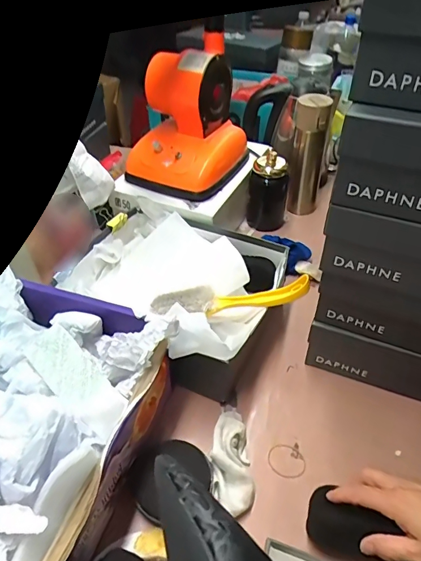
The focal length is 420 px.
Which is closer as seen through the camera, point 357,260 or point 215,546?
point 215,546

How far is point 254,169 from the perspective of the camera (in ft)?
2.61

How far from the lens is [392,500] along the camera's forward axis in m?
0.41

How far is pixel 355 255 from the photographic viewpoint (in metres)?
0.47

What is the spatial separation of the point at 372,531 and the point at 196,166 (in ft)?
1.92

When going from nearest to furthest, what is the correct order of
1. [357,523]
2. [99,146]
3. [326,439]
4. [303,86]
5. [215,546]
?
1. [215,546]
2. [357,523]
3. [326,439]
4. [303,86]
5. [99,146]

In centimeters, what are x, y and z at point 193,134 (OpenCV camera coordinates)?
(-3.0, -26.0, 75.5)

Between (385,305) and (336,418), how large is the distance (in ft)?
0.60

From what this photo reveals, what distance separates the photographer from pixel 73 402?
443 millimetres

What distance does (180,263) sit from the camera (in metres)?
0.77

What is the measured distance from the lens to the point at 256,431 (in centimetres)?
55.9

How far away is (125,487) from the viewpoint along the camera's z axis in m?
0.49

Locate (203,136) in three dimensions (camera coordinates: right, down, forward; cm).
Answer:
(-1.2, -25.6, 75.0)

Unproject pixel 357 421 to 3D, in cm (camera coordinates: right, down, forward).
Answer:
(20.0, 19.2, 57.6)

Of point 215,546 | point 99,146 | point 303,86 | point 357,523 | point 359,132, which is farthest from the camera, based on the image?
point 99,146

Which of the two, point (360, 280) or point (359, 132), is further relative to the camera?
point (360, 280)

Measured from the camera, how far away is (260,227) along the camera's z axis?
0.86 meters

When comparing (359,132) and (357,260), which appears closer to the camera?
(359,132)

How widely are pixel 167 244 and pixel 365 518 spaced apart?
506mm

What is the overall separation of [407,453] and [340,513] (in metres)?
0.15

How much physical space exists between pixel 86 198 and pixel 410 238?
48.7 centimetres

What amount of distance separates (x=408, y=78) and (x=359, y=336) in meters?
0.32

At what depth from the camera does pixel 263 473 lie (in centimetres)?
51.9
